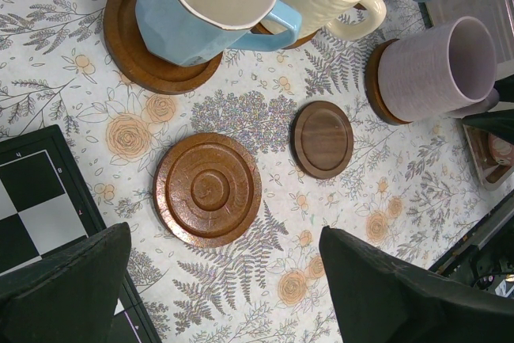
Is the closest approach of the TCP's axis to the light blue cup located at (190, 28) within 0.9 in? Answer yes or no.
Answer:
no
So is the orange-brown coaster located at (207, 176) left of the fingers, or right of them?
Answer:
left
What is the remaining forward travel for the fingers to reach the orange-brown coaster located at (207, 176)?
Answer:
142 mm
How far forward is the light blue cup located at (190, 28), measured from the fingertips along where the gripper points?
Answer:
139 mm
